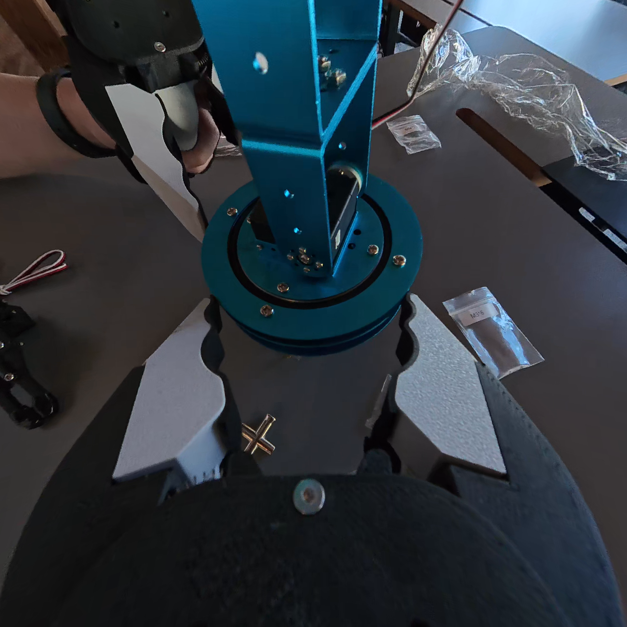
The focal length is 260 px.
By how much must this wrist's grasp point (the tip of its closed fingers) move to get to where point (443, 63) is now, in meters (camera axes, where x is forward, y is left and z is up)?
(0.150, -0.152, 0.275)

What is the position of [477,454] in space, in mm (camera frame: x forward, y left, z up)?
(61, -38, -33)

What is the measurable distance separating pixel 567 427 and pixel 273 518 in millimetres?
203

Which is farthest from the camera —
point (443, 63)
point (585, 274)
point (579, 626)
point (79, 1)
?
point (443, 63)

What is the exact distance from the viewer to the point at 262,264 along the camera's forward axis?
0.134m

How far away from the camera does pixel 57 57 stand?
218.1 cm

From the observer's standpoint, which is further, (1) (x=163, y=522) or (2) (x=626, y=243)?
(2) (x=626, y=243)

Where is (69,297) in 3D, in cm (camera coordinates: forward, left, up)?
(23.0, 21.4, 1.4)

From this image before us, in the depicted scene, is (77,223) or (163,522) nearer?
(163,522)

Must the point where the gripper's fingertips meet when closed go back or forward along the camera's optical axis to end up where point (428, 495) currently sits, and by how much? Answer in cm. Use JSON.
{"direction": "back", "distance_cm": 10.3}

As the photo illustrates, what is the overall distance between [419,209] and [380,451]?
0.241 m

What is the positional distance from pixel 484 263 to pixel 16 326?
1.233 ft

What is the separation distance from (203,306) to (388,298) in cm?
8.3

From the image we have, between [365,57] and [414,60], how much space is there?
0.397 m

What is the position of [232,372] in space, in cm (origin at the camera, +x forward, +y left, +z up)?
(19.2, 5.9, -4.3)

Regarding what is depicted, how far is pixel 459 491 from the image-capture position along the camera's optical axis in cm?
5.4

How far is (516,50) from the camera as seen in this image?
1.133 feet

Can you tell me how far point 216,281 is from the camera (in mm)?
134

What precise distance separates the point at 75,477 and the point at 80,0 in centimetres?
23.7

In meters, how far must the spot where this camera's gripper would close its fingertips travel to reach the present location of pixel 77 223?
0.277

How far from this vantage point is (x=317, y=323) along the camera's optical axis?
0.119 m

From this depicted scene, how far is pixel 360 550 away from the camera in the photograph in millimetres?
43

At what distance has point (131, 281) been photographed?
0.764 feet

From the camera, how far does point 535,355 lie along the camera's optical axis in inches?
7.17

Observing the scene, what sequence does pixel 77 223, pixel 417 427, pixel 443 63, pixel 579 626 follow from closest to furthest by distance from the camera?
pixel 579 626 → pixel 417 427 → pixel 77 223 → pixel 443 63

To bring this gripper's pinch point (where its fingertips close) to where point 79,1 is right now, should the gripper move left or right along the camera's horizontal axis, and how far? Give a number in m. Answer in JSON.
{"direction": "left", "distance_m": 0.126}

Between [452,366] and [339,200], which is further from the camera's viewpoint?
[339,200]
